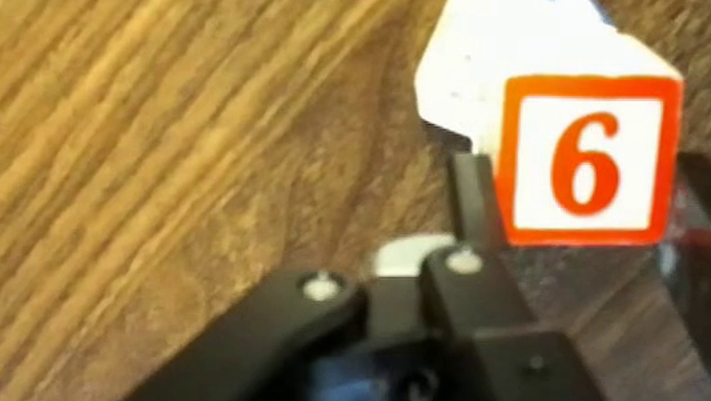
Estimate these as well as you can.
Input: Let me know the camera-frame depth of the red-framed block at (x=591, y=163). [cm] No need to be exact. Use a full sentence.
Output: From the viewpoint of this photo, the red-framed block at (x=591, y=163) is 16 centimetres away.
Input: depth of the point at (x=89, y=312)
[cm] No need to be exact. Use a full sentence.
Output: Measured from the camera, the point at (x=89, y=312) is 25 centimetres away.
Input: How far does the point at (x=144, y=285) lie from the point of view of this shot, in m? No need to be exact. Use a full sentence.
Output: Along the camera's viewing axis, the point at (x=144, y=285) is 0.24 metres out.
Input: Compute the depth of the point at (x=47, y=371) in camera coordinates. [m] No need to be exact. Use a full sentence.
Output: The point at (x=47, y=371) appears at a camera distance of 0.26 metres.
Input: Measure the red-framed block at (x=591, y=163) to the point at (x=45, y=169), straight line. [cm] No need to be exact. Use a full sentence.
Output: Taking depth into account, the red-framed block at (x=591, y=163) and the point at (x=45, y=169) are 13 centimetres apart.
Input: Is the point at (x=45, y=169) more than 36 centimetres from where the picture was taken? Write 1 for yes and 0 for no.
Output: 0
